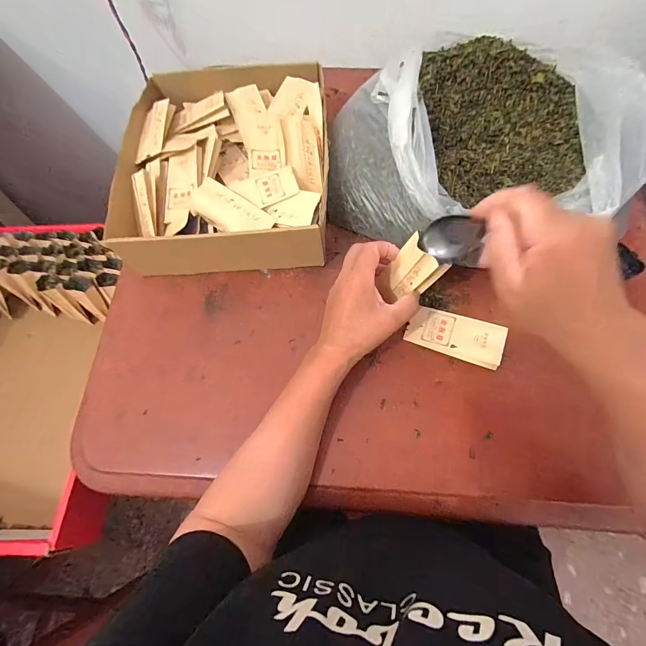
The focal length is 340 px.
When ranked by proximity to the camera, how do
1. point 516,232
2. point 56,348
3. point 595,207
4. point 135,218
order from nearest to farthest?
point 516,232 → point 595,207 → point 135,218 → point 56,348

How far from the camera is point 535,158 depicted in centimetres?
41.9

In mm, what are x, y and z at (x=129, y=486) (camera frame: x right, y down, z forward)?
(-221, 187, 393)

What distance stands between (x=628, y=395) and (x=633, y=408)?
0.035 ft

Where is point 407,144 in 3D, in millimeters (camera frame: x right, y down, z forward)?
(92, -194, 374)

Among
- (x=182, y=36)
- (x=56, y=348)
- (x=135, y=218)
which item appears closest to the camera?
(x=135, y=218)

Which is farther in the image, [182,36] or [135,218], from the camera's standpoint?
[182,36]

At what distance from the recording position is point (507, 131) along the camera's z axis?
17.30 inches

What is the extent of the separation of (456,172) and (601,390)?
285 mm

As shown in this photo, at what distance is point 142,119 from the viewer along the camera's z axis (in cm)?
52.1

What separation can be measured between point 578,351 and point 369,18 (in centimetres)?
79.5

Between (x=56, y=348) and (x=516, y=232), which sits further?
(x=56, y=348)

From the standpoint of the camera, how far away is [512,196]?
0.778 feet

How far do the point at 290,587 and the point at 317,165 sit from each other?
1.555 feet

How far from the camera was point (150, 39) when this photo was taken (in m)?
0.599

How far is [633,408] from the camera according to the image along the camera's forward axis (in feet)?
0.781

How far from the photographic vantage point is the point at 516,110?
43.7cm

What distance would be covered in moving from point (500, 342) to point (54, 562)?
1.082 m

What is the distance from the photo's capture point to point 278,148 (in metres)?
0.482

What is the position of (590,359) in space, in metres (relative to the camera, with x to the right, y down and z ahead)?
(0.189, 0.026, 0.244)

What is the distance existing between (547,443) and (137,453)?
45.8 centimetres

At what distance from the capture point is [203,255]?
49.1 centimetres

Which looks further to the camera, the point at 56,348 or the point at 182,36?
the point at 56,348
